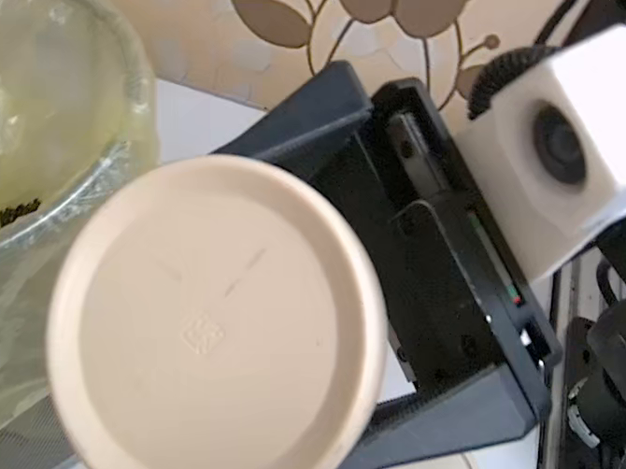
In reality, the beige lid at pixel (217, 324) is 3.2 inches wide.
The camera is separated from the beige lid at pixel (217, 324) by 5.8 inches.
